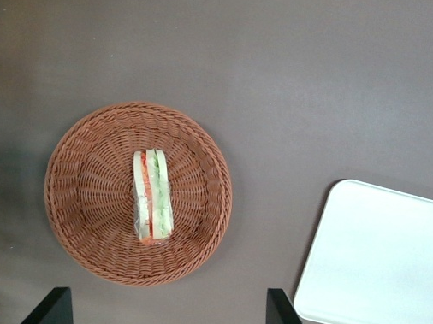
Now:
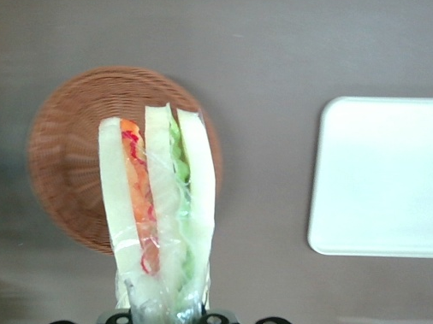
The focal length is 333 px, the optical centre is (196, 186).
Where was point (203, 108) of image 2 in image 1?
[224, 160]
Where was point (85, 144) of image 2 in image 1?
[103, 166]
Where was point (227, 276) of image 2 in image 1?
[208, 322]
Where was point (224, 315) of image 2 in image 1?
on the gripper
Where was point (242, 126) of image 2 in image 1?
[255, 184]
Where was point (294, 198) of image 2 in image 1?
[288, 260]
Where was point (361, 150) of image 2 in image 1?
[357, 229]
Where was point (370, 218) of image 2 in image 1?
[353, 294]
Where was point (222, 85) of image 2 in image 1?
[247, 142]
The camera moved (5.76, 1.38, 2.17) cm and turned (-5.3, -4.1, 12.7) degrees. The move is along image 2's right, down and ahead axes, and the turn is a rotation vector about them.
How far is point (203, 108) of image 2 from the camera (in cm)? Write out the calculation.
Same point in image 1: (224, 160)
Lens distortion: small
Without the rotation = (224, 160) rotated by (5.3, 4.1, -12.7) degrees = (238, 120)
Shift in x = 238 - 203 = 35 px
Pixels from centre = 238 - 196 = 42 px
Depth = (focal length × move right - pixels from centre × move ahead) / shift = (333 × 5.76 - 42 × 2.17) / 35 = (1918.08 - 91.14) / 35 = 1826.94 / 35 = 52.2 cm
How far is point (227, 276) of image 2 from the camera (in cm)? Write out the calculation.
Same point in image 1: (208, 322)
Lens distortion: small
Without the rotation = (208, 322) rotated by (5.3, 4.1, -12.7) degrees = (257, 280)
Shift in x = 257 - 227 = 30 px
Pixels from centre = 257 - 196 = 61 px
Depth = (focal length × move right - pixels from centre × move ahead) / shift = (333 × 5.76 - 61 × 2.17) / 30 = (1918.08 - 132.37) / 30 = 1785.71 / 30 = 59.5 cm
